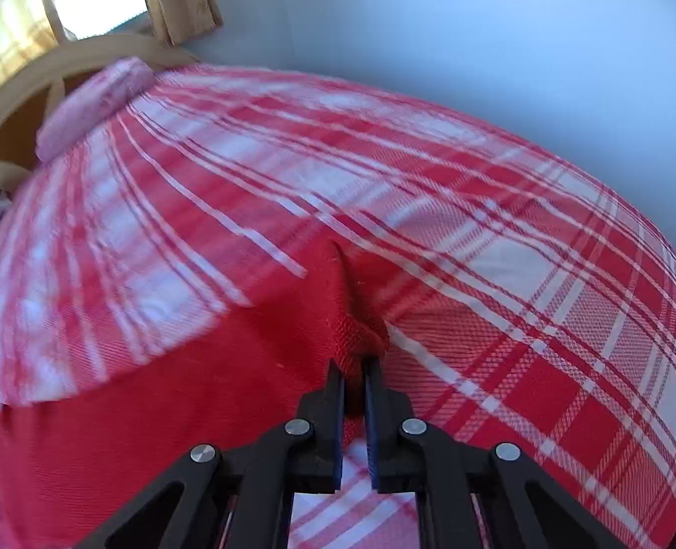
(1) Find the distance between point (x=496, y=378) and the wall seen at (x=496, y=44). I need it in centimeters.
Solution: ~116.0 cm.
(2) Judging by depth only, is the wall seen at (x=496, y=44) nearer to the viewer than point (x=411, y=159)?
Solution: No.
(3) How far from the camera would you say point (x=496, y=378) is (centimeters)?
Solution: ~13.6 cm.
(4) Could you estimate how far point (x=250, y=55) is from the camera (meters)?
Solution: ~1.381 m.
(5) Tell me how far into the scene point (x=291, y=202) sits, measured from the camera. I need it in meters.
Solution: ~0.253 m.
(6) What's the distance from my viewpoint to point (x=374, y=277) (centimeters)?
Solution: ~18.7 cm.
